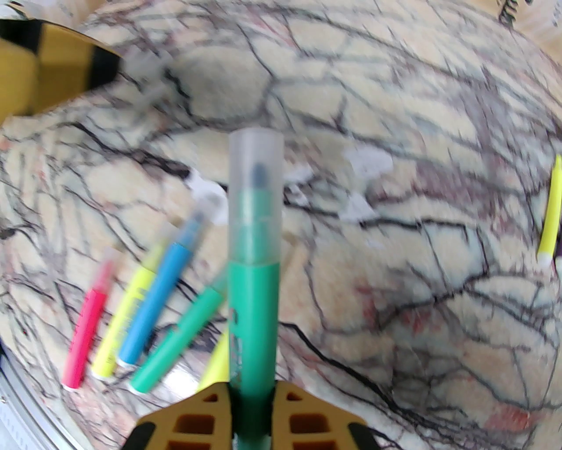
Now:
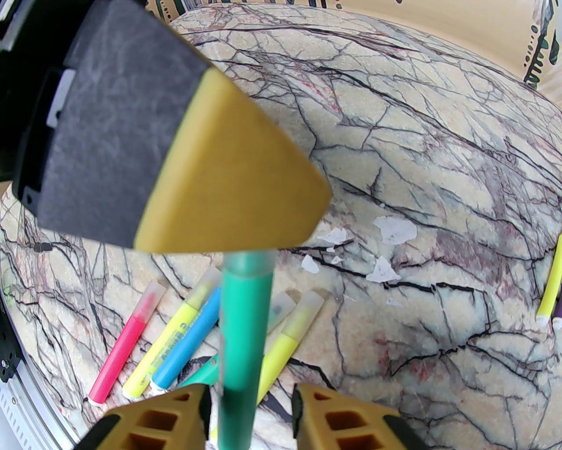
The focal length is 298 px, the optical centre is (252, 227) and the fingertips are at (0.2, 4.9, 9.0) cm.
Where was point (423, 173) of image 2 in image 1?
[394, 101]
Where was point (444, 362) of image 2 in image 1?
[440, 310]
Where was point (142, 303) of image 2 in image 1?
[100, 273]
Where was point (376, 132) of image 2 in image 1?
[338, 63]
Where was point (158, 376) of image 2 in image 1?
[123, 350]
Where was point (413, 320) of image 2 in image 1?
[399, 262]
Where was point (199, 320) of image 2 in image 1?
[156, 282]
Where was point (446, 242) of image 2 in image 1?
[428, 173]
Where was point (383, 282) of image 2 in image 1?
[359, 221]
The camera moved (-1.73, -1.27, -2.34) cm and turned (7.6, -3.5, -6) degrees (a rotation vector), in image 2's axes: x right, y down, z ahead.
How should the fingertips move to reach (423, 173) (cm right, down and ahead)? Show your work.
Match in image 1: (394, 101)
Lens distortion: too large to triangulate
Depth: about 22.7 cm
Right of the camera: about 15.2 cm
Down from the camera: about -4.8 cm
From the fingertips = (right, down, depth) - fingertips = (15.2, -4.8, 22.7) - (0.2, 4.9, 9.0) = (15.0, -9.7, 13.7) cm
Between the fingers? no
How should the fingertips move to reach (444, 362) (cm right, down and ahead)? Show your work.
Match in image 1: (440, 310)
Lens distortion: too large to triangulate
Depth: about 15.8 cm
Right of the camera: about 13.7 cm
Down from the camera: about 9.6 cm
From the fingertips = (right, down, depth) - fingertips = (13.7, 9.6, 15.8) - (0.2, 4.9, 9.0) = (13.5, 4.7, 6.8) cm
Between the fingers? no
